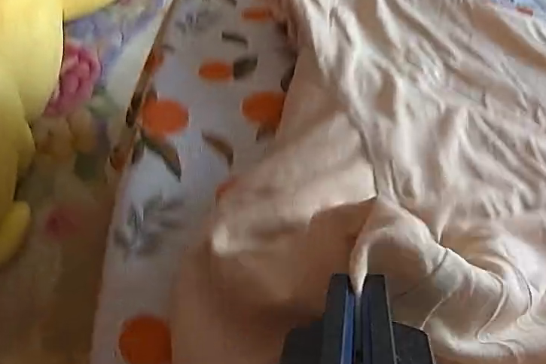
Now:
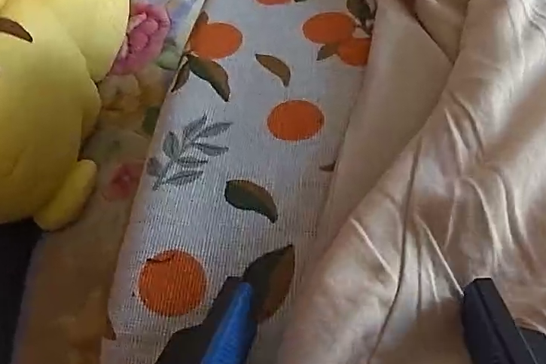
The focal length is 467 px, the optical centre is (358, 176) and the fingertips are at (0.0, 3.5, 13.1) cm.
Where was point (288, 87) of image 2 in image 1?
[232, 167]
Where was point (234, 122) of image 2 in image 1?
[187, 200]
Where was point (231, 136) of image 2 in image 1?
[186, 214]
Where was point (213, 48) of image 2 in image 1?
[163, 124]
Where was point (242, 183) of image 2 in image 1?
[197, 256]
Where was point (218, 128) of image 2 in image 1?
[174, 205]
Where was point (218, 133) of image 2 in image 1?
[174, 211]
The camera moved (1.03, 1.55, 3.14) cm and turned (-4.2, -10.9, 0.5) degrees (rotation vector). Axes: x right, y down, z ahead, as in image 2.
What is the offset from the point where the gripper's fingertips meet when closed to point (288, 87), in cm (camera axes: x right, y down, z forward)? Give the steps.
In image 1: (232, 167)
Lens distortion: small
Corrected for the turn = (232, 167) rotated by (4.2, 10.9, -0.5) degrees = (323, 134)
Shift in y = 134 - 87 = 47 px
Pixels from centre = 134 - 176 = -42 px
Depth = (focal length × move down - pixels from centre × move ahead) / shift = (467 × 1.55 - (-42) × 3.14) / 47 = (723.85 - (-131.88)) / 47 = 855.73 / 47 = 18.2 cm
Right of the camera = (x - centre x) × depth / focal length = (288 - 358) × 18.2 / 467 = -2.7 cm
Down from the camera = (y - centre y) × depth / focal length = (87 - 176) × 18.2 / 467 = -3.5 cm
From the fingertips = (right, down, depth) - fingertips = (-2.7, -3.5, 18.2) - (0.0, 3.5, 13.1) = (-2.7, -7.0, 5.1) cm
Would the fingertips close on that exact spot? no
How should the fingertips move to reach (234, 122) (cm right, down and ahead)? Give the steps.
In image 1: (187, 200)
Lens distortion: too large to triangulate
Estimated depth ≈ 16.6 cm
Right of the camera = (x - centre x) × depth / focal length = (234 - 358) × 16.6 / 467 = -4.4 cm
Down from the camera = (y - centre y) × depth / focal length = (122 - 176) × 16.6 / 467 = -1.9 cm
From the fingertips = (right, down, depth) - fingertips = (-4.4, -1.9, 16.6) - (0.0, 3.5, 13.1) = (-4.4, -5.4, 3.5) cm
Would the fingertips close on that exact spot? no
